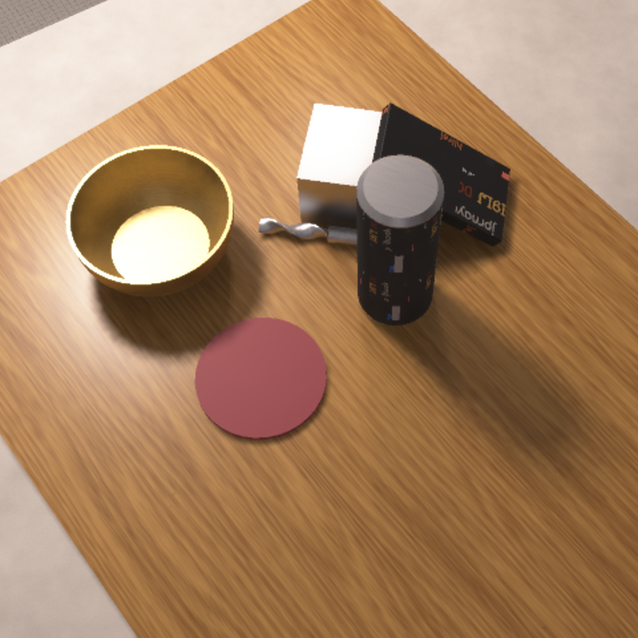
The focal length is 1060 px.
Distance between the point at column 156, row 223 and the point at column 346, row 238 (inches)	6
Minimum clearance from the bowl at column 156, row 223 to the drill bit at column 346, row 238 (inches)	1
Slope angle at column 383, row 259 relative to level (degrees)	90
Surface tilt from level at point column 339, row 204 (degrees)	90
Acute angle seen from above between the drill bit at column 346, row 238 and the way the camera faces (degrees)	76
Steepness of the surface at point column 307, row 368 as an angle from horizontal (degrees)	0
